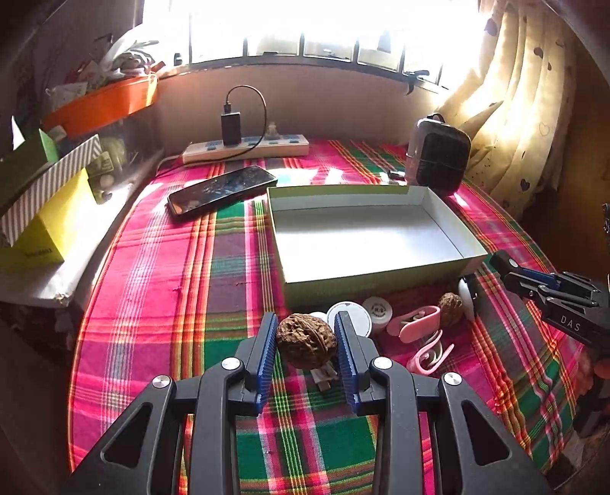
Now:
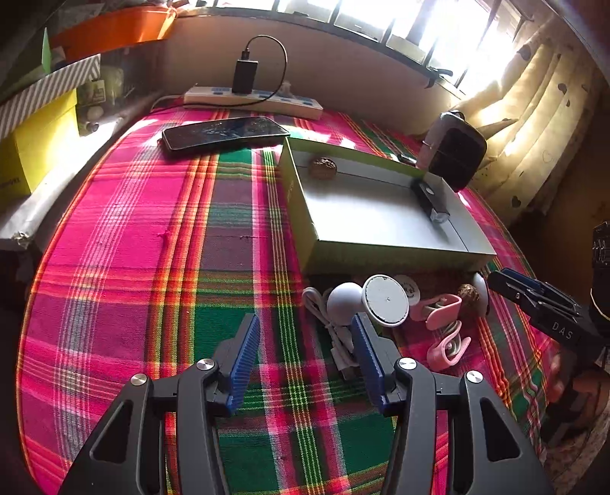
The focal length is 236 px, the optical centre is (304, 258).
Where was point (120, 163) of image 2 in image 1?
[137, 230]
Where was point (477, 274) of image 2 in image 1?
[462, 280]
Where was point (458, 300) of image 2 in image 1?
[435, 310]
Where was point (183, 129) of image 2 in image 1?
[185, 192]
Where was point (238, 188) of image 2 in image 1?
[233, 241]
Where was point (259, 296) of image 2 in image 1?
[251, 329]
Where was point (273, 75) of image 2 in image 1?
[257, 121]
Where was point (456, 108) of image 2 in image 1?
[439, 108]
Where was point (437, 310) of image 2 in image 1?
[410, 324]
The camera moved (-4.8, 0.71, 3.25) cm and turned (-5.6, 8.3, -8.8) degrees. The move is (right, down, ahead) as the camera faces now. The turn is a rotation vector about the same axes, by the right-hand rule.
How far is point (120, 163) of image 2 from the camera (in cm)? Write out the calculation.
Same point in image 1: (137, 230)
Lens distortion: too large to triangulate
Depth by eye ≈ 18.4 cm
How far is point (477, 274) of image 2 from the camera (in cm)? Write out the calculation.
Same point in image 1: (462, 280)
Lens distortion: too large to triangulate
Depth by eye ≈ 18.7 cm
